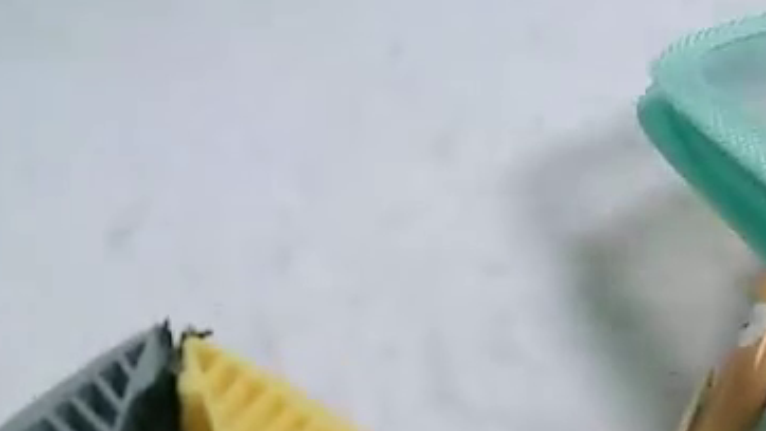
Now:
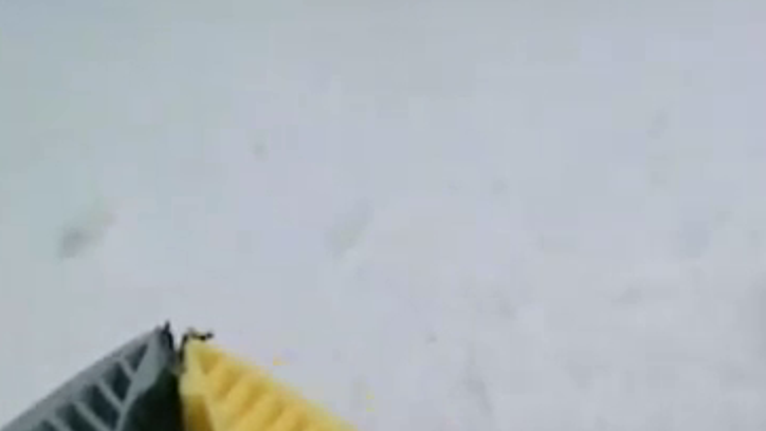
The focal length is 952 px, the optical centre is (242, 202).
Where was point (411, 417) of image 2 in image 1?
hidden
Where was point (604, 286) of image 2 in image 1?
[368, 215]
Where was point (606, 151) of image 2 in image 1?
[353, 87]
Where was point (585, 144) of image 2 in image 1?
[334, 85]
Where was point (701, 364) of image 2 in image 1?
[460, 266]
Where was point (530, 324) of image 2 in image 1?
[308, 269]
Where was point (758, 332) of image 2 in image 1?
[505, 223]
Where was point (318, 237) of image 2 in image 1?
[104, 236]
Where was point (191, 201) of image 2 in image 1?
out of view
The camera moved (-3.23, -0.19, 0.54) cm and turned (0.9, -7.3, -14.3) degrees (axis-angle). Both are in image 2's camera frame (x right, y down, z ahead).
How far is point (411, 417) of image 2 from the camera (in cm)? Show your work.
Match in image 1: hidden, so can't triangulate
Depth by eye: about 25.2 cm
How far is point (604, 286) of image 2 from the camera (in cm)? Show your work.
Match in image 1: (368, 215)
Lens distortion: small
Without the rotation = (368, 215) rotated by (-0.9, 7.3, 14.3) degrees = (484, 277)
Parallax in x = 484 - 604 = -120 px
Pixels from centre = 484 - 242 = 242 px
Depth = (focal length * move right - pixels from centre * move ahead) / parallax = (952 * (-3.23) - 242 * 0.54) / (-120) = (-3074.96 - 130.68) / (-120) = -3205.64 / (-120) = 26.7 cm
